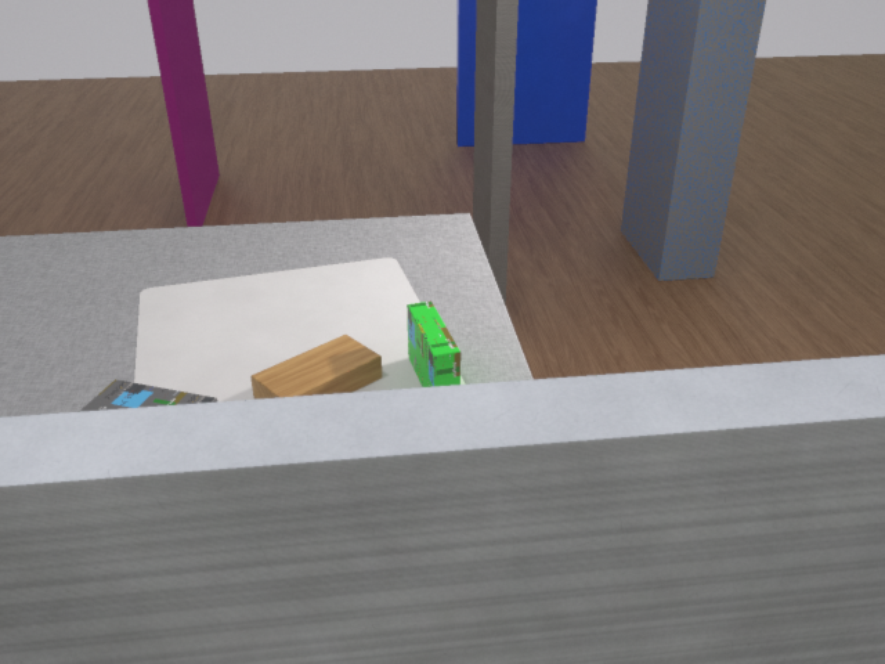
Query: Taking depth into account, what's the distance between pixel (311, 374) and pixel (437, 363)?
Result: 121 millimetres
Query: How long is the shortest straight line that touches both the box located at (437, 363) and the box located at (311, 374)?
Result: 33 millimetres
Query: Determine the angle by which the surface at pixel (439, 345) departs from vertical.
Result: 89 deg
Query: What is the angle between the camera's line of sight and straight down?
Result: 59 deg
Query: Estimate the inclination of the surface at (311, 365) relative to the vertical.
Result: 90 deg
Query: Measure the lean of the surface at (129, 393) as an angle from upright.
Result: 90 deg
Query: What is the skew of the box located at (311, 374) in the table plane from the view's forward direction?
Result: 47 deg
